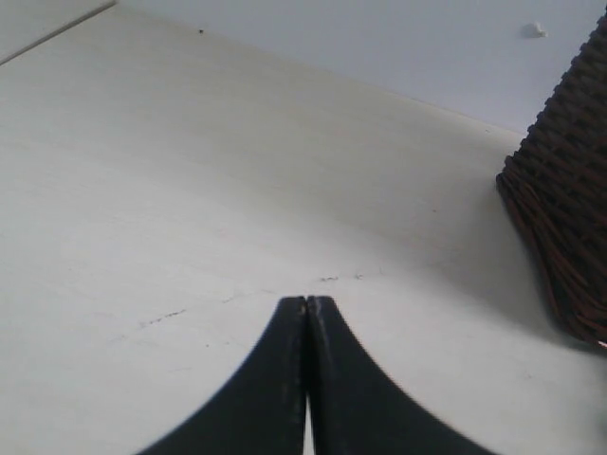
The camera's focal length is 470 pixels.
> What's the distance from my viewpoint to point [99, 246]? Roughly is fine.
32 centimeters
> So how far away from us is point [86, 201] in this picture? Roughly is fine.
35 centimeters
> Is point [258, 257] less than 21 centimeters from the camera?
no
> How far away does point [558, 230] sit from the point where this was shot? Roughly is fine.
39 centimeters
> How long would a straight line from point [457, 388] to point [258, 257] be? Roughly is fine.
16 centimeters
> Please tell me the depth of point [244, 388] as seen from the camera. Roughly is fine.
8 centimeters
